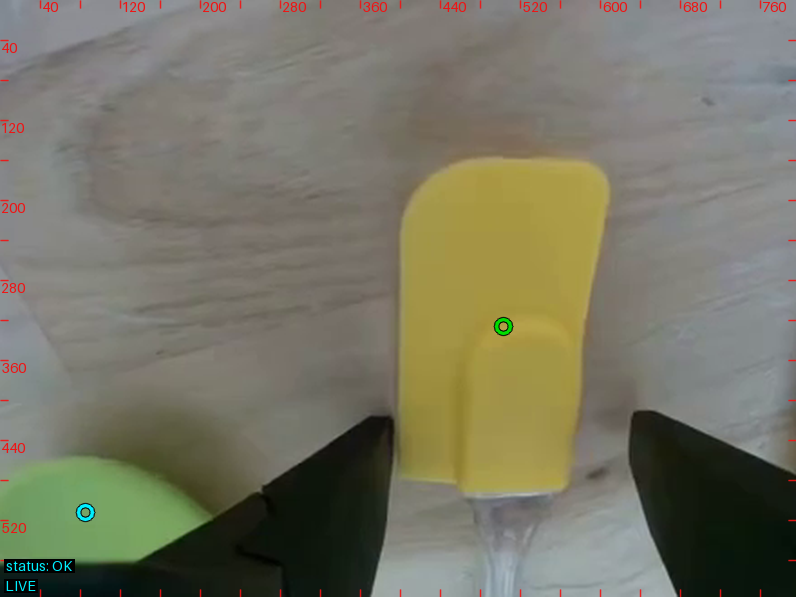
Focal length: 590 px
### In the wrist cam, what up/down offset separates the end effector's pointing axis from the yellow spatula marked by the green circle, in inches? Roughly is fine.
up by 1

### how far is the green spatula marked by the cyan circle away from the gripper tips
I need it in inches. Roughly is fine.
3

